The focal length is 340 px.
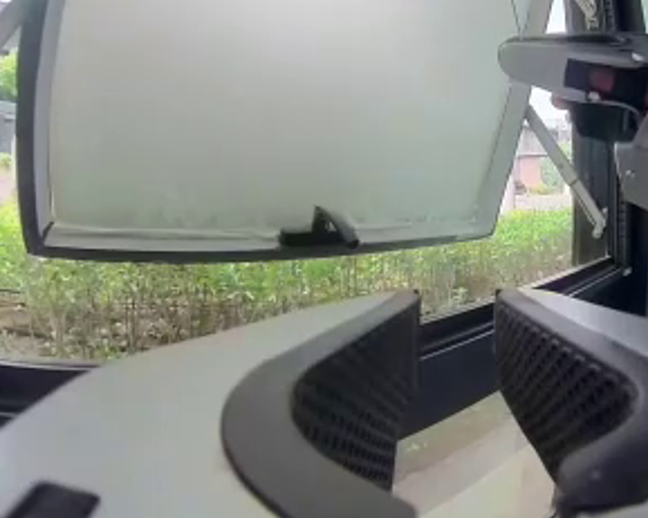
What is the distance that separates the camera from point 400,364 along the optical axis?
115mm

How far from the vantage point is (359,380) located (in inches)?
3.89

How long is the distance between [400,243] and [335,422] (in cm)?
54.0

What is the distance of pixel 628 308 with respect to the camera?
44.5cm

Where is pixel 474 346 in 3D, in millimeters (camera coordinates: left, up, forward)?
(-127, -86, 298)

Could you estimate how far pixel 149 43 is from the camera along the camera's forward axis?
1.228 ft

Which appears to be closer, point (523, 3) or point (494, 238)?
point (523, 3)

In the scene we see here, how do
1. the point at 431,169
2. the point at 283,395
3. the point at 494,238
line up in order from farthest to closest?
1. the point at 494,238
2. the point at 431,169
3. the point at 283,395

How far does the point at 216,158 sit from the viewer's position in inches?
18.76

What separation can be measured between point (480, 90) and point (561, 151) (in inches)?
8.03

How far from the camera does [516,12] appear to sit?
469 mm

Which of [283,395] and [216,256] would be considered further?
[216,256]

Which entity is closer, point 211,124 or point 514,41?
point 514,41

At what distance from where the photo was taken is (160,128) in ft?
1.432

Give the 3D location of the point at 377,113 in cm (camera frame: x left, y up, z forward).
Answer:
(-7.7, 23.1, 51.2)

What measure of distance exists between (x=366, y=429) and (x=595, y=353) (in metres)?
0.068

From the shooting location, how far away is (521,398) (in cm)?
10.3

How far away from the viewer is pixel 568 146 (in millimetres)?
506

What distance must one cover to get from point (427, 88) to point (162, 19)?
0.418 metres

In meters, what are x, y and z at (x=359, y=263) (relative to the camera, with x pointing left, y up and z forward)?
(-0.062, -0.009, 0.628)

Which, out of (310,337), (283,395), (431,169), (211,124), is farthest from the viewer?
(431,169)

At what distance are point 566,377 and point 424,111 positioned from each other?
1.813 ft

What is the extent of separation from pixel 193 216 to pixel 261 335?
45.2cm
